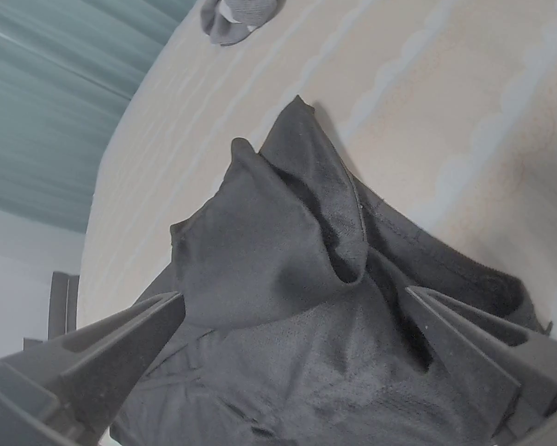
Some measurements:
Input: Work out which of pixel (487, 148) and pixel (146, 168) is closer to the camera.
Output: pixel (487, 148)
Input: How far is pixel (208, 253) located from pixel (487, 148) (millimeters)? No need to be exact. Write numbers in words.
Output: two hundred eleven millimetres
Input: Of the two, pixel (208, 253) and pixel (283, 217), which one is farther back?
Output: pixel (208, 253)
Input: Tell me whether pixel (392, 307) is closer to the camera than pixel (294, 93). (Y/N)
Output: Y
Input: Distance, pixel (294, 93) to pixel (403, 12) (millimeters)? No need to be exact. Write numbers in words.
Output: one hundred fourteen millimetres
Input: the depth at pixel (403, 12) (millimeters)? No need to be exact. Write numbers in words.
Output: one hundred twenty-three millimetres
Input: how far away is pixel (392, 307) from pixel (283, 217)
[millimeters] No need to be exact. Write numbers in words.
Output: eighty-four millimetres
